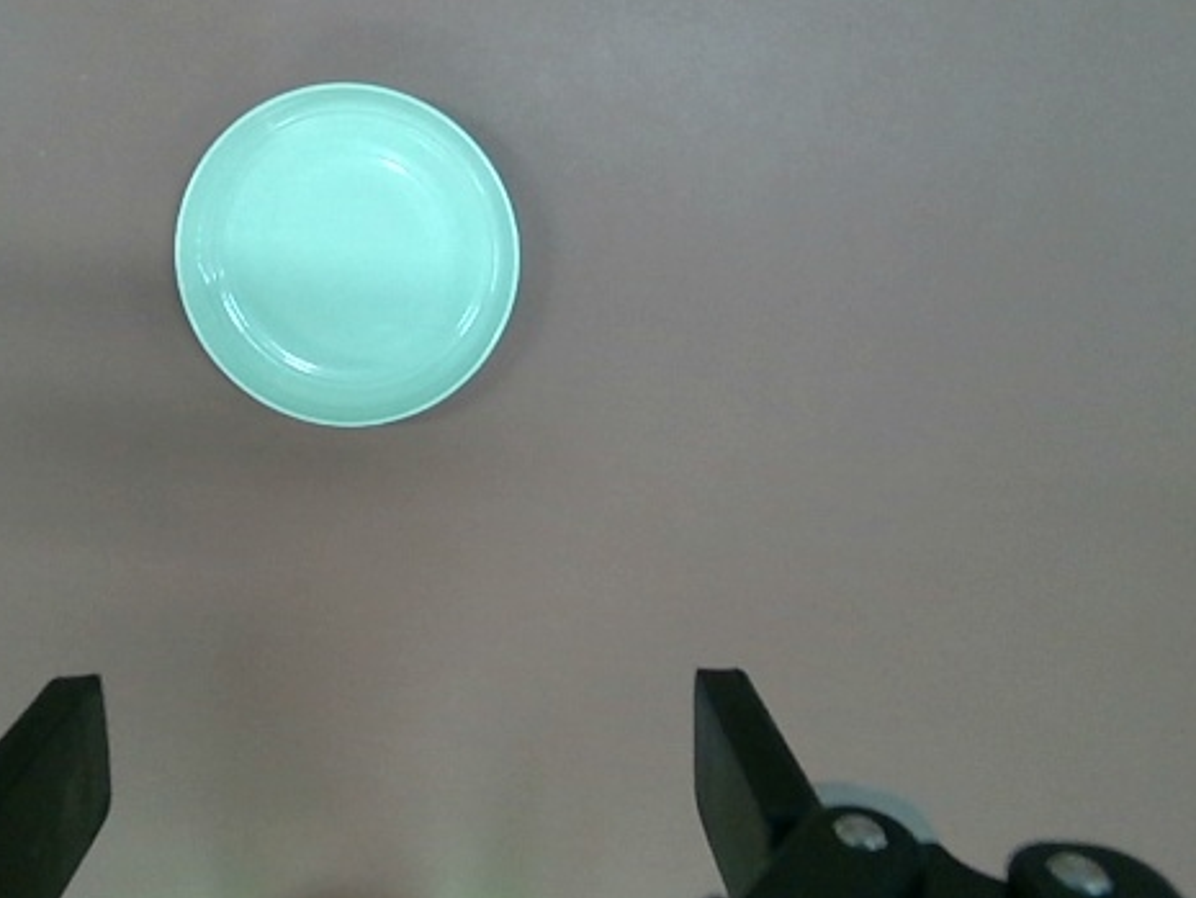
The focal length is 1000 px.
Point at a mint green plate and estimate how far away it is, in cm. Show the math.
Pixel: (348, 232)
Endpoints: (225, 132), (470, 378)
Apparent size = sqrt((470 - 225)**2 + (378 - 132)**2) = 347 px
True size ~ 19.8 cm
Depth = focal length * true size / apparent size = 1000 * 19.8 / 347 = 57.1 cm
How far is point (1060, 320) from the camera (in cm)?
59.6
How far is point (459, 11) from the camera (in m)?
0.571
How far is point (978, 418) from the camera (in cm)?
60.8
